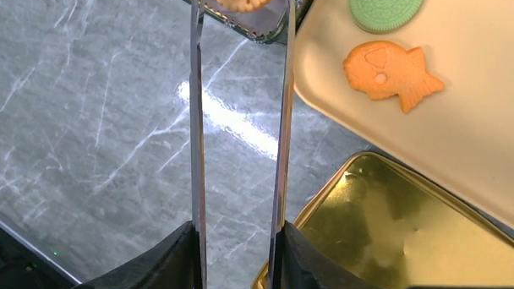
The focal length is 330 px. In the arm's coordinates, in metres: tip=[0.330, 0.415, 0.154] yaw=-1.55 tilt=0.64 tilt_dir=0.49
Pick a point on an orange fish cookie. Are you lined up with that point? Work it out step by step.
Orange fish cookie: pixel (380, 68)
Where the gripper would land if it went straight down: (298, 162)
Offset right in the picture ≈ 0.054 m
Offset up in the picture ≈ 0.071 m
Picture right, in the arm's axes = (cos(yaw), sin(yaw)) = (cos(-1.55), sin(-1.55)) = (0.021, -1.000)
Picture up, in the arm's axes = (-sin(yaw), cos(yaw)) = (1.000, 0.021)
Move = offset right * picture right + offset up * picture up = 0.054 * (0.021, -1.000) + 0.071 * (1.000, 0.021) = (0.072, -0.053) m
New position = tip + move = (0.330, 0.415) + (0.072, -0.053) = (0.402, 0.362) m
Length of the move = sqrt(0.072^2 + (-0.053)^2) = 0.089 m
Lined up (within 0.02 m)? 0.089 >= 0.02, so no
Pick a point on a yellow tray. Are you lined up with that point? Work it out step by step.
Yellow tray: pixel (398, 231)
Where the gripper would land if it went straight down: (298, 162)
Offset right in the picture ≈ 0.082 m
Offset up in the picture ≈ -0.052 m
Picture right, in the arm's axes = (cos(yaw), sin(yaw)) = (cos(-1.55), sin(-1.55)) = (0.021, -1.000)
Picture up, in the arm's axes = (-sin(yaw), cos(yaw)) = (1.000, 0.021)
Move = offset right * picture right + offset up * picture up = 0.082 * (0.021, -1.000) + (-0.052) * (1.000, 0.021) = (-0.050, -0.083) m
New position = tip + move = (0.330, 0.415) + (-0.050, -0.083) = (0.280, 0.332) m
Length of the move = sqrt((-0.050)^2 + (-0.083)^2) = 0.097 m
Lined up (within 0.02 m)? 0.097 >= 0.02, so no
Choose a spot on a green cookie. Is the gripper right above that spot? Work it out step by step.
Green cookie: pixel (380, 8)
Where the gripper would land if it went straight down: (298, 162)
Offset right in the picture ≈ 0.051 m
Offset up in the picture ≈ 0.107 m
Picture right, in the arm's axes = (cos(yaw), sin(yaw)) = (cos(-1.55), sin(-1.55)) = (0.021, -1.000)
Picture up, in the arm's axes = (-sin(yaw), cos(yaw)) = (1.000, 0.021)
Move = offset right * picture right + offset up * picture up = 0.051 * (0.021, -1.000) + 0.107 * (1.000, 0.021) = (0.108, -0.049) m
New position = tip + move = (0.330, 0.415) + (0.108, -0.049) = (0.438, 0.366) m
Length of the move = sqrt(0.108^2 + (-0.049)^2) = 0.119 m
Lined up (within 0.02 m)? 0.119 >= 0.02, so no
